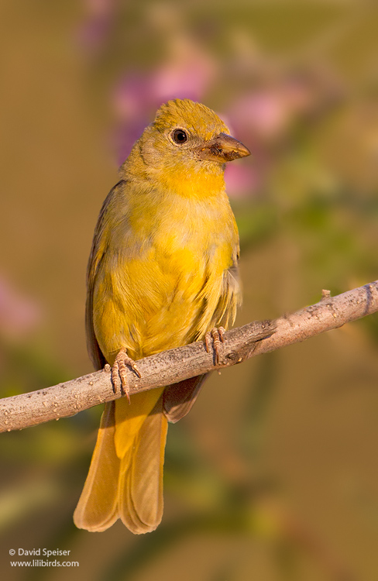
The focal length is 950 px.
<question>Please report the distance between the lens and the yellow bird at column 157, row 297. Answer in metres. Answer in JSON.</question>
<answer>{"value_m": 0.349}</answer>
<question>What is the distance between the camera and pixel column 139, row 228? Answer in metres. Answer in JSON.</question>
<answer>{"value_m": 0.346}</answer>
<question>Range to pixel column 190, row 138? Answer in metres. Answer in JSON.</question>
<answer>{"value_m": 0.353}</answer>
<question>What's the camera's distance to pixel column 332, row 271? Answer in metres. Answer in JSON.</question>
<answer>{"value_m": 0.297}</answer>
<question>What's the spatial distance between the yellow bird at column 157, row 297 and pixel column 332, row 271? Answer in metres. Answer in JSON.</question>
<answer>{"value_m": 0.077}</answer>
